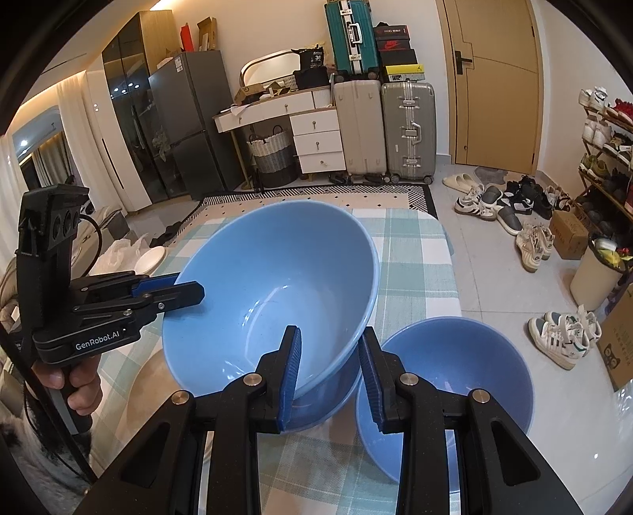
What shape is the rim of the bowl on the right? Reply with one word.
Round
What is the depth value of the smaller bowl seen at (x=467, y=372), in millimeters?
251 mm
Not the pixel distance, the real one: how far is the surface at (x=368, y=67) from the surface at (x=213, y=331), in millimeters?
1903 mm
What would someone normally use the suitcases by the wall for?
Carrying belongings when travelling
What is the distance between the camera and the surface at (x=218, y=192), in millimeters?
2225 mm
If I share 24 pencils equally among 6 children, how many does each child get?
Each child gets 4 pencils.
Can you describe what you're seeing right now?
I see blue bowls on a table with a checked cloth, black grippers around them, and a room behind with suitcases, a white desk, a door and lots of shoes.
